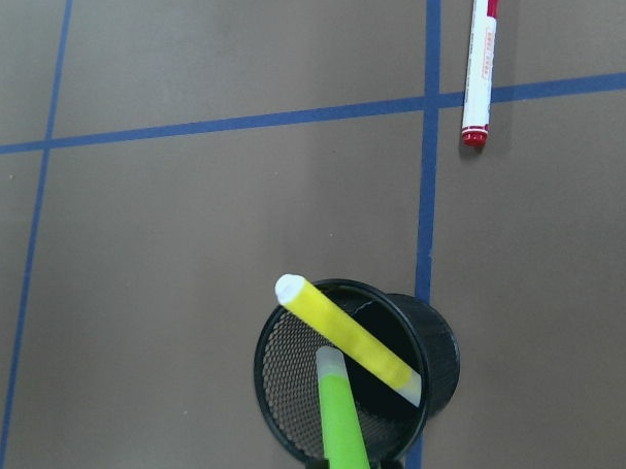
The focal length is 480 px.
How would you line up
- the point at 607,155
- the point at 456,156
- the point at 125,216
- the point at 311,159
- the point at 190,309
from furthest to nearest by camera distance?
the point at 125,216 → the point at 190,309 → the point at 311,159 → the point at 456,156 → the point at 607,155

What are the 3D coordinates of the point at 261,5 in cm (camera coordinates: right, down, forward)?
(-4.8, -21.1, 43.6)

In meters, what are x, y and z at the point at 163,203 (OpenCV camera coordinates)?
(-0.143, -0.030, 0.456)

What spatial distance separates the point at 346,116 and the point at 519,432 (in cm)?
25.6

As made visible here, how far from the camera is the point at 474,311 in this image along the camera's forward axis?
32.0 centimetres

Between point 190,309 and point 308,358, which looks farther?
point 190,309

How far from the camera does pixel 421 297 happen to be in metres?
0.338

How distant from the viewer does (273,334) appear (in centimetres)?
29.1

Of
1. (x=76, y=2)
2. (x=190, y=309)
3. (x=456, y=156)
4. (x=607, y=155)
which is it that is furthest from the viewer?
(x=76, y=2)

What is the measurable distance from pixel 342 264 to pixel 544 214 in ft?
0.473

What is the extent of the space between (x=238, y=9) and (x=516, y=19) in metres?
0.249

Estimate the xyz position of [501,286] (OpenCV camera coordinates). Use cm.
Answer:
(12.5, 3.4, 31.6)

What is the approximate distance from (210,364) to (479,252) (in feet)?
0.781

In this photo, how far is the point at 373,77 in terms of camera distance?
376mm

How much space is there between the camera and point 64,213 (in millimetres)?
517

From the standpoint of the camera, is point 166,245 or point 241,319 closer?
point 241,319

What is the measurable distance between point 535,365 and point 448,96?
0.639 feet

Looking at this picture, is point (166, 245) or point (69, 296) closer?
point (166, 245)

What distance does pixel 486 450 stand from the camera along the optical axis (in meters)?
0.306

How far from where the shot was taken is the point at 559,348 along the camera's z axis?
0.972 ft

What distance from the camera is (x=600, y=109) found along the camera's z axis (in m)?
0.304

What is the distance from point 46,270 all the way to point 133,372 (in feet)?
0.553

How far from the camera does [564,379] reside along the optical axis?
11.52 inches
